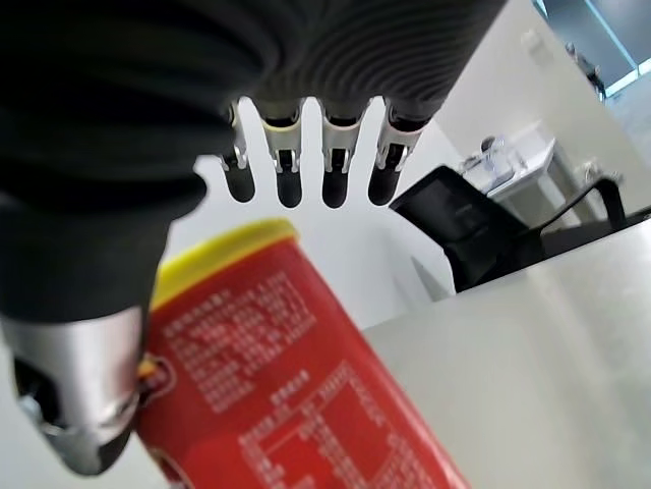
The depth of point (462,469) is 267 mm.
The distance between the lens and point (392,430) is 85 mm.
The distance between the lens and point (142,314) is 62 mm.
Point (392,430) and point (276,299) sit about 46 mm from each other.
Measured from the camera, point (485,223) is 1041 mm away.
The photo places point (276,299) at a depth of 84 mm.
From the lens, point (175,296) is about 78 mm away.
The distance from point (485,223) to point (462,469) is 938 mm.
